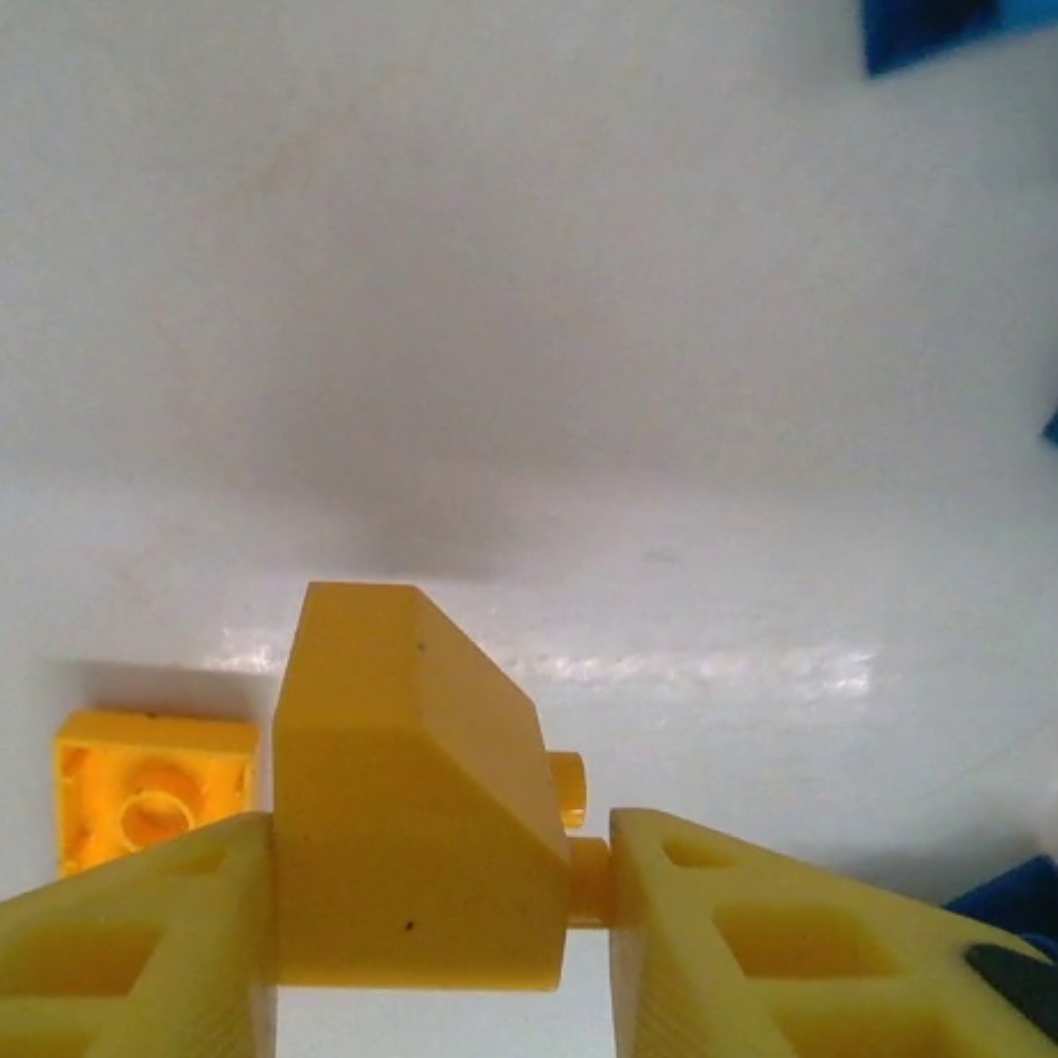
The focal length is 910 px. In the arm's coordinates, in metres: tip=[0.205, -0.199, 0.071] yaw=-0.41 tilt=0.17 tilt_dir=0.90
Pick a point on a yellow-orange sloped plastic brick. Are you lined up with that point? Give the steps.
Yellow-orange sloped plastic brick: pixel (417, 824)
Going straight down, the gripper lands at: (444, 859)
Gap right in the picture ≈ -0.003 m
Gap up in the picture ≈ 0.009 m
Picture right, in the arm's axes = (cos(yaw), sin(yaw)) = (cos(-0.41), sin(-0.41)) = (0.917, -0.399)
Picture up, in the arm's axes = (-sin(yaw), cos(yaw)) = (0.399, 0.917)
Move = gap right · picture right + gap up · picture up = -0.003 · (0.917, -0.399) + 0.009 · (0.399, 0.917) = (0.001, 0.009) m
Target = tip + move = (0.205, -0.199) + (0.001, 0.009) = (0.206, -0.190) m
Distance to move = √(0.001² + 0.009²) = 0.009 m
Lined up (within 0.02 m)? 0.009 < 0.02, so yes
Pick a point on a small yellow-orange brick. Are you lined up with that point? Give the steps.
Small yellow-orange brick: pixel (157, 794)
Going straight down, the gripper lands at: (444, 859)
Gap right in the picture ≈ -0.044 m
Gap up in the picture ≈ -0.022 m, after correcting for the viewing angle (in raw pixels, the point is above the landing spot)
Picture right, in the arm's axes = (cos(yaw), sin(yaw)) = (cos(-0.41), sin(-0.41)) = (0.917, -0.399)
Picture up, in the arm's axes = (-sin(yaw), cos(yaw)) = (0.399, 0.917)
Move = gap right · picture right + gap up · picture up = -0.044 · (0.917, -0.399) + (-0.022) · (0.399, 0.917) = (-0.049, -0.003) m
Target = tip + move = (0.205, -0.199) + (-0.049, -0.003) = (0.156, -0.202) m
Distance to move = √((-0.049)² + (-0.003)²) = 0.049 m
Lined up (within 0.02 m)? 0.049 ≥ 0.02, so no
